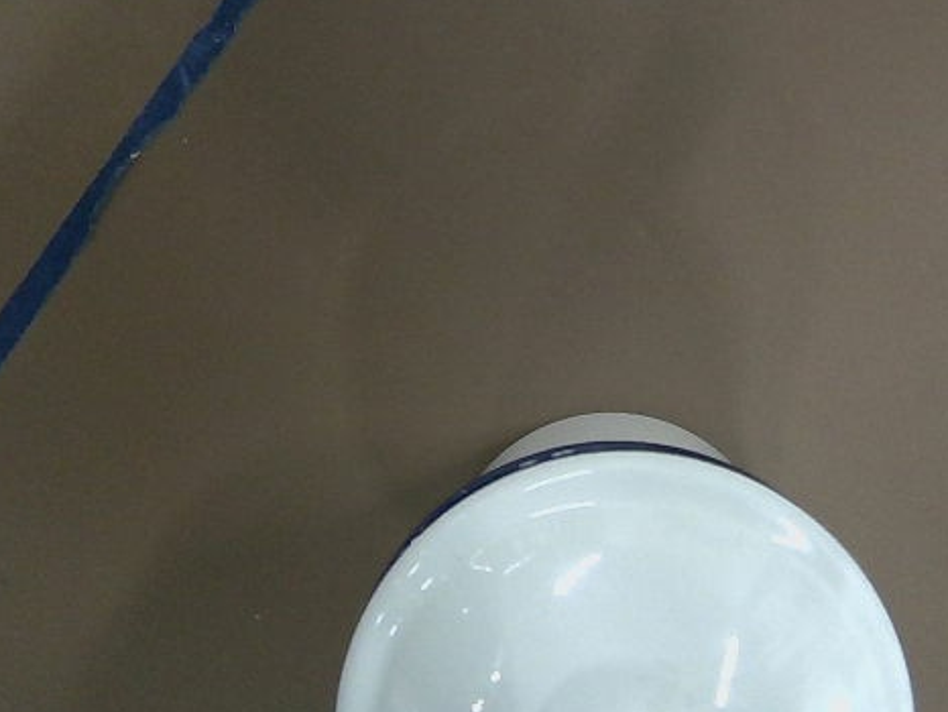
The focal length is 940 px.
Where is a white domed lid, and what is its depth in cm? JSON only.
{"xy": [629, 633], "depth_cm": 16.6}
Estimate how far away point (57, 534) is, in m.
0.292
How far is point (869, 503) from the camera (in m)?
0.285
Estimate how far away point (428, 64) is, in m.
0.282
